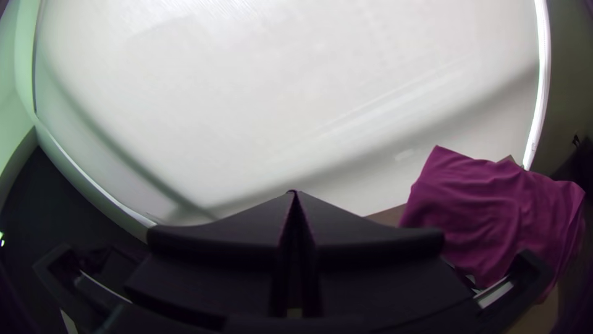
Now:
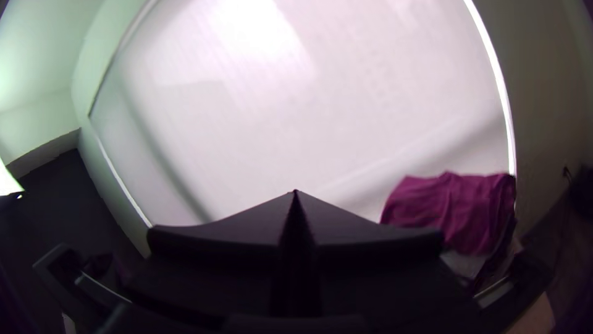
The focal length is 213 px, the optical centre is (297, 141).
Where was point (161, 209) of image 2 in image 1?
[125, 190]
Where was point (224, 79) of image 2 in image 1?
[138, 18]
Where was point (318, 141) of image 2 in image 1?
[295, 89]
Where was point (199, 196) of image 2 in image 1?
[155, 174]
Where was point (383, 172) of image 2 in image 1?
[395, 129]
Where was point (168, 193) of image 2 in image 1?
[124, 174]
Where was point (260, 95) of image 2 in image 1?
[191, 28]
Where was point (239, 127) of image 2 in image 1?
[173, 83]
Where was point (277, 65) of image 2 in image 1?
out of view
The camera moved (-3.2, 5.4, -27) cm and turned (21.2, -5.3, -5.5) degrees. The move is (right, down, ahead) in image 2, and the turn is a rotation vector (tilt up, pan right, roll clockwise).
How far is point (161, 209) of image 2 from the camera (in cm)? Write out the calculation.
In image 1: (125, 190)
Lens distortion: too large to triangulate
Depth by eye ≈ 98.9 cm
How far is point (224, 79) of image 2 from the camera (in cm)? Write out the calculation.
In image 1: (138, 18)
Lens distortion: too large to triangulate
Depth by eye ≈ 66.6 cm
